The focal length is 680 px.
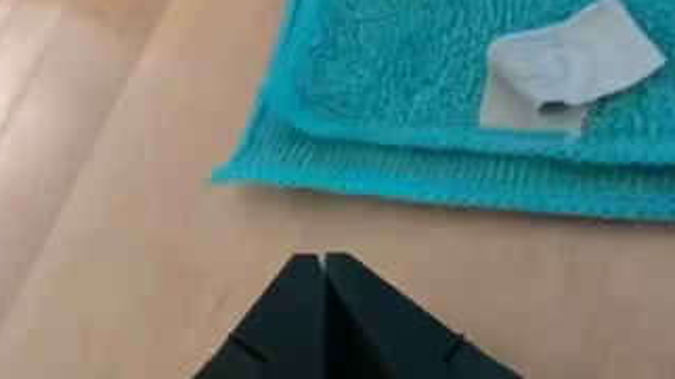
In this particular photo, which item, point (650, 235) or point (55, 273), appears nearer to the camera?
point (650, 235)

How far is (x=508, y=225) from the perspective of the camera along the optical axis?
0.13 m

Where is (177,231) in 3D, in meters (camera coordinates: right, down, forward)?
(-0.040, 0.010, 0.165)

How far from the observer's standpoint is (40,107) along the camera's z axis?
20.8 centimetres

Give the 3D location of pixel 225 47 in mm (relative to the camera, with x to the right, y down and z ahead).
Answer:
(-31, -38, 180)

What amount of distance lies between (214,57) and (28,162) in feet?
0.23

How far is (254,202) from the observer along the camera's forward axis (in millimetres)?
158

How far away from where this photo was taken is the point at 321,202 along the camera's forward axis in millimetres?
151

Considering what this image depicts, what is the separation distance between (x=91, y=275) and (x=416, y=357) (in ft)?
0.41

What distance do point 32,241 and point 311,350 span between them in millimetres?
143

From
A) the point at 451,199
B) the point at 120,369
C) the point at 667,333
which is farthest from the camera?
the point at 120,369

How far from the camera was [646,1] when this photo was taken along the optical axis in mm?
134

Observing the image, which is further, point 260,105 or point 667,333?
point 260,105

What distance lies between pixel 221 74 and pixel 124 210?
0.04 m

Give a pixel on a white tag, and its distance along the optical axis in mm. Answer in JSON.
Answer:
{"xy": [571, 59], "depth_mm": 135}

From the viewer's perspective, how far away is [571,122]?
0.434 feet

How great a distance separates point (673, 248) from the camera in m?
0.12

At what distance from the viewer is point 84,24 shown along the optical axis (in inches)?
8.38
